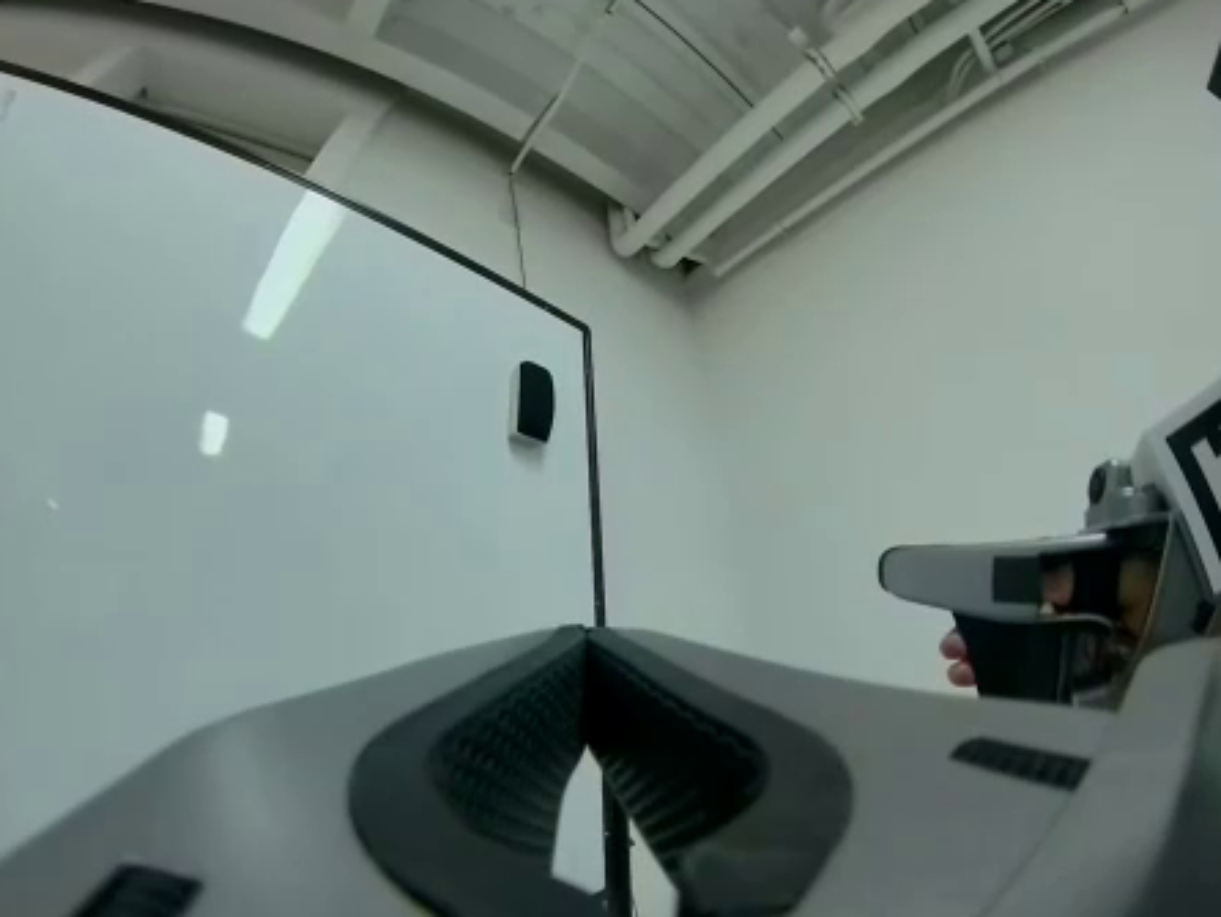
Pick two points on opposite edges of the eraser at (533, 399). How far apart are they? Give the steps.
Physical size ≈ 11.5 cm
Endpoints: (533, 362), (533, 442)
Size in pixels = 442 − 362 = 80 px
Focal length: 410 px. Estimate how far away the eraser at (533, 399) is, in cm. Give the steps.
Depth = focal length × physical size / size in pixels = 410 × 11.5 / 80 = 58.9 cm
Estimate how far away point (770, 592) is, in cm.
129.7
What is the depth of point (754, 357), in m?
1.61
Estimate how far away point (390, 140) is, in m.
1.08
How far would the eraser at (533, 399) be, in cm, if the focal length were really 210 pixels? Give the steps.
Depth = focal length × physical size / size in pixels = 210 × 11.5 / 80 = 30.2 cm
